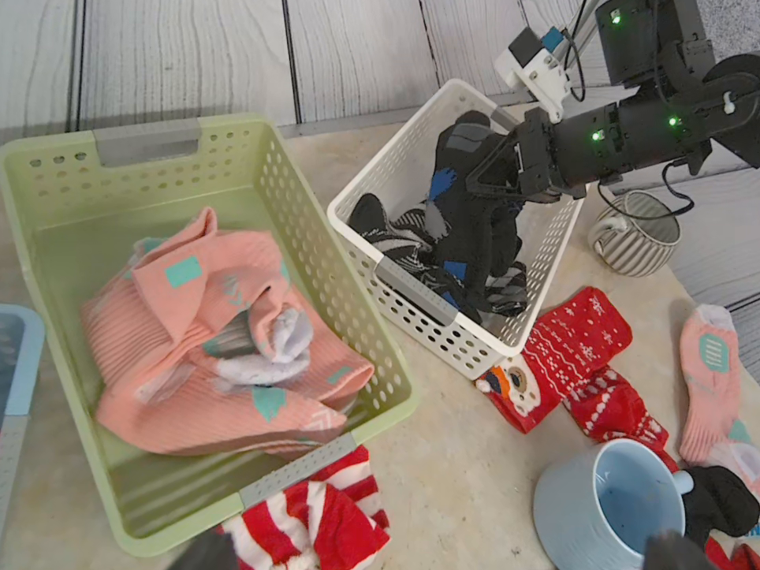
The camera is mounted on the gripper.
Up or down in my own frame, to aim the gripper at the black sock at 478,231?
down

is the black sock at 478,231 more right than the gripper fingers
yes

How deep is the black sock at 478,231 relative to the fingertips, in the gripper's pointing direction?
about 389 mm

